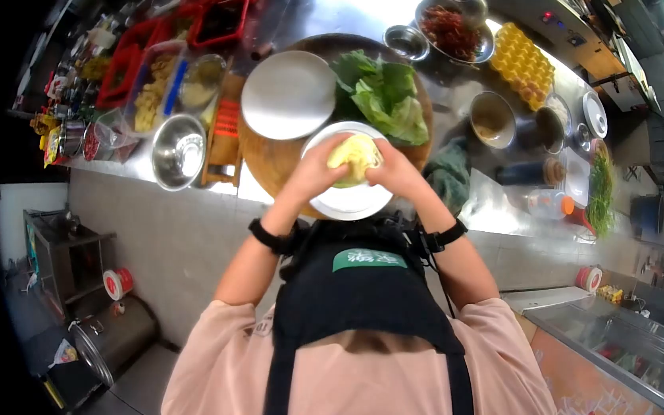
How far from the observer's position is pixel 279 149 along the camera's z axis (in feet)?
1.826

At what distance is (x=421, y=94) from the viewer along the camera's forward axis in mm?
534

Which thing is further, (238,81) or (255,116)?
(238,81)

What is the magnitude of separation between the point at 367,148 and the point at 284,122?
0.210 meters

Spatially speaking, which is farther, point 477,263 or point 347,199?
point 347,199

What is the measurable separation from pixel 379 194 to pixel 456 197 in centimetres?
23.4

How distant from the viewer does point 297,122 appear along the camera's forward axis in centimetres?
50.3

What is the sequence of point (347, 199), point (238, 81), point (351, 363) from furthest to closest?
point (238, 81) → point (347, 199) → point (351, 363)

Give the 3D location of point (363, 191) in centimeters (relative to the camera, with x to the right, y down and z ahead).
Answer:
(6.7, -3.4, 51.2)

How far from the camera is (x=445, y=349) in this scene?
8.15 inches

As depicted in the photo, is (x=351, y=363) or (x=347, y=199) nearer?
(x=351, y=363)

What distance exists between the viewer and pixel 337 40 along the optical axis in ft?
1.717

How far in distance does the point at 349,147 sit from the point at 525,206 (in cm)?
68.1

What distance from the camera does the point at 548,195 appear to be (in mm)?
547

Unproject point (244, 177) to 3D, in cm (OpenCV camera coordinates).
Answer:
(-26.0, -8.7, 68.5)

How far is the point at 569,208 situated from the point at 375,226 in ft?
2.018

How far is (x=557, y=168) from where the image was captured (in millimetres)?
389

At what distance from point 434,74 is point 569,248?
2600 millimetres

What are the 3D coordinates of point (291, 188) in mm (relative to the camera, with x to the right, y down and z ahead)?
(-61, -28, 366)

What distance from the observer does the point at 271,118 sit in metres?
0.508

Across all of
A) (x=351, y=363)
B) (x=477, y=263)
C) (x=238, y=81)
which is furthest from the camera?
(x=238, y=81)

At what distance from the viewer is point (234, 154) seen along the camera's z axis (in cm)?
61.8

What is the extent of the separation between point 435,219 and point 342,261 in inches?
6.26
